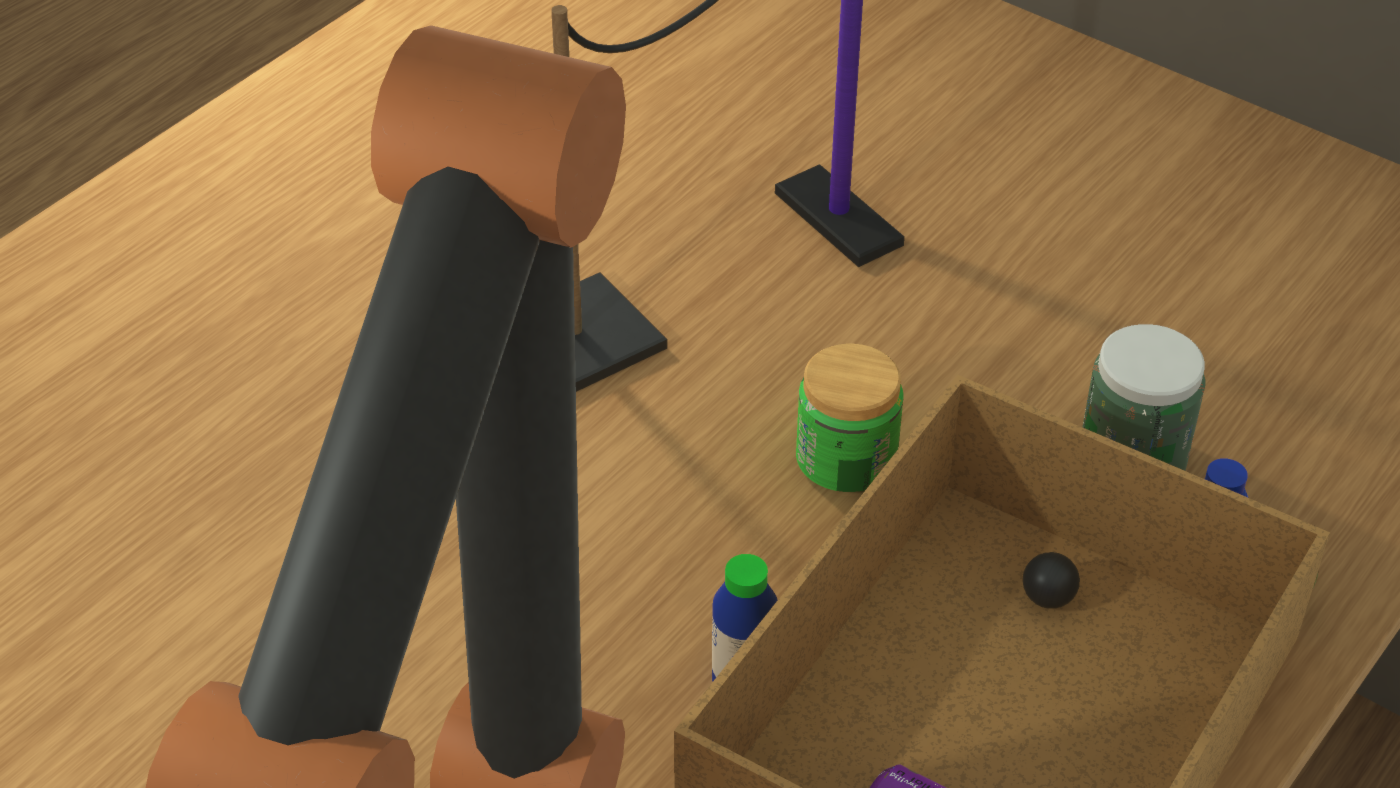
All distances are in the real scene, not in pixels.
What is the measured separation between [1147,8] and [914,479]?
27.57 inches

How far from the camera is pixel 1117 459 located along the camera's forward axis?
5.358 ft

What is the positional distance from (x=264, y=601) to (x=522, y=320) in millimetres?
663

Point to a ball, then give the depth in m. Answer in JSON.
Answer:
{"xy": [1051, 580], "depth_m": 1.640}

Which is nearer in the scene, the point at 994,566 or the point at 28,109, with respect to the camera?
the point at 994,566

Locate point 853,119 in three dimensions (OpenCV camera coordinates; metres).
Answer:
(0.134, -0.239, 1.910)

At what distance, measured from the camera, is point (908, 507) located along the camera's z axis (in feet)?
5.523

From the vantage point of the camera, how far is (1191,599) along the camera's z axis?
167.6 cm

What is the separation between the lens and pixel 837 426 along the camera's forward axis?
170.2 cm

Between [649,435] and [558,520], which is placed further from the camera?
[649,435]

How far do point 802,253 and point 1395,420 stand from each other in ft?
1.732

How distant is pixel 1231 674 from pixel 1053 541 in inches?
6.91

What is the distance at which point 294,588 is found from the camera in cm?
100.4

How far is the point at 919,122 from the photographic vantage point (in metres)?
2.102

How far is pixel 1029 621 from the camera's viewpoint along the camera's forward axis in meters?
1.660

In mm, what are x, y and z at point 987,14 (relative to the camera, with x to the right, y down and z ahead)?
(292, -386, 2230)

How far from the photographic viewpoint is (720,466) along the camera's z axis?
1778 mm

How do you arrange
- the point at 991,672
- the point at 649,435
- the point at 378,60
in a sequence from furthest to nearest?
the point at 378,60 → the point at 649,435 → the point at 991,672
